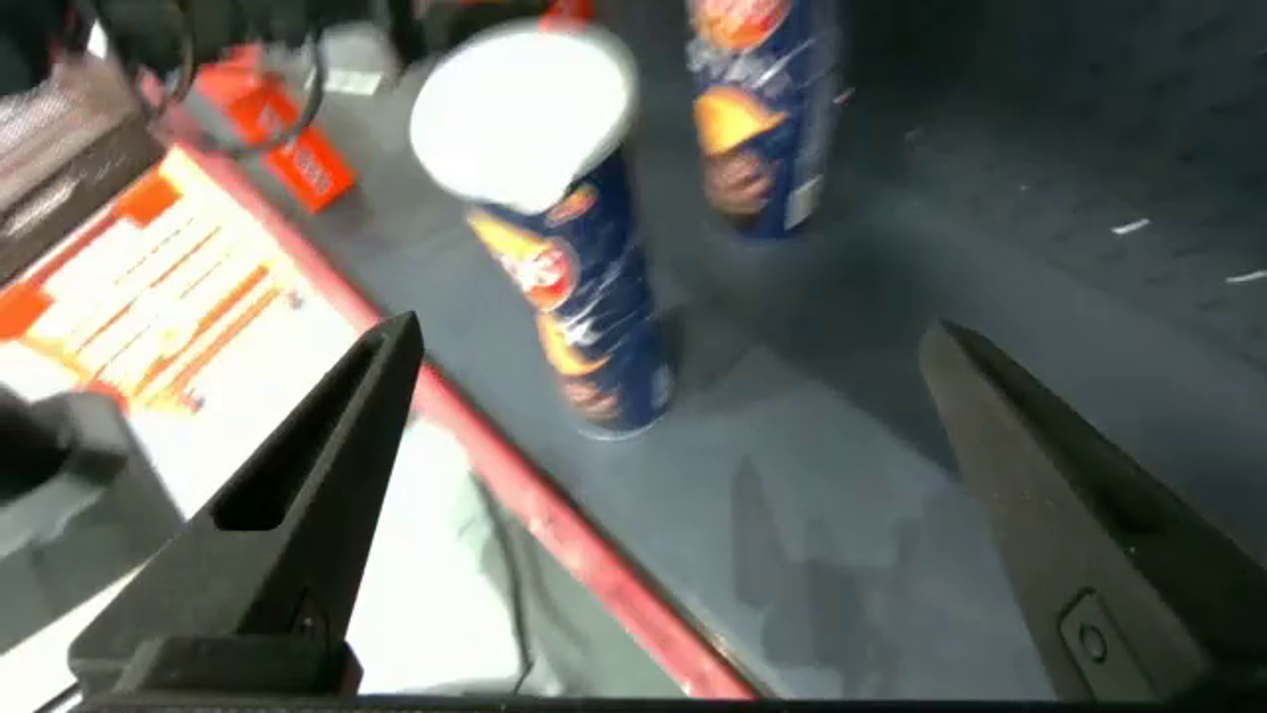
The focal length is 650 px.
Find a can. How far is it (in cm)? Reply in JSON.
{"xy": [763, 50], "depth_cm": 31.0}
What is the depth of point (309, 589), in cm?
7.9
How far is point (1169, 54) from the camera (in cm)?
28.0
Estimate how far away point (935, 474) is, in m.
0.34
